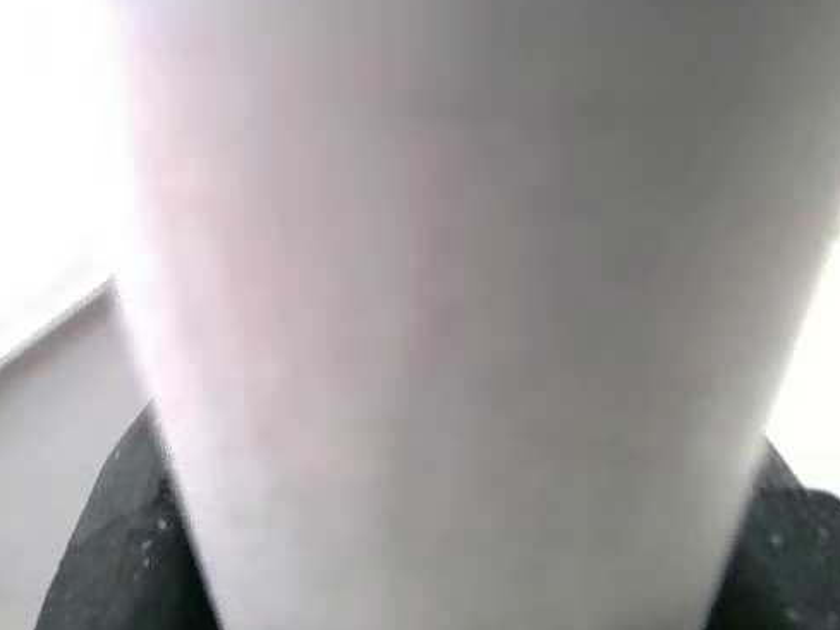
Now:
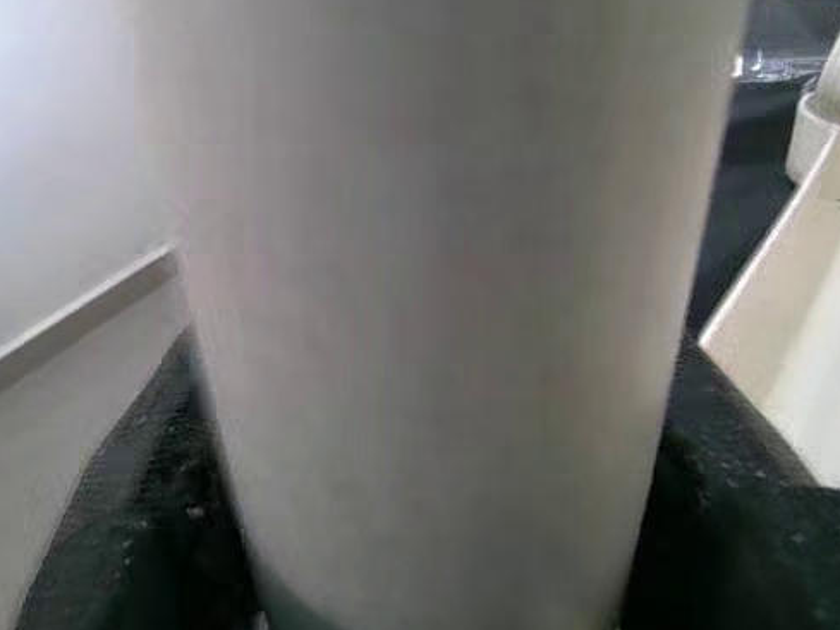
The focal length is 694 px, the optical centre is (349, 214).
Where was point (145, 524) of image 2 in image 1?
on the gripper
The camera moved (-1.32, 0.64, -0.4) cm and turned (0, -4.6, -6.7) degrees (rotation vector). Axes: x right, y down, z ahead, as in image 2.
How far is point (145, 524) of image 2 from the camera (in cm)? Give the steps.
In image 1: it moves with the camera, so can't triangulate
Depth ≈ 5.8 cm
